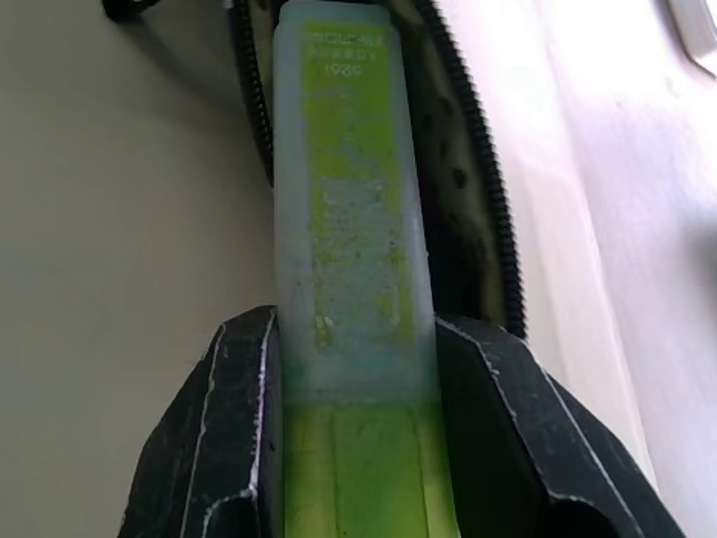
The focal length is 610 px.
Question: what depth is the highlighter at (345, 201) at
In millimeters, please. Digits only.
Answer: 99

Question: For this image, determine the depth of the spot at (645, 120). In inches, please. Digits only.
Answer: 14.6

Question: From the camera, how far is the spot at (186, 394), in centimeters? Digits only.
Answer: 7.1

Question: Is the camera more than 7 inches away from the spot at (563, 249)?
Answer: Yes

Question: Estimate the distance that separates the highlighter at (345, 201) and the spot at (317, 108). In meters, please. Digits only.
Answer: 0.020

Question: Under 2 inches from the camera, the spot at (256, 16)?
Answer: No

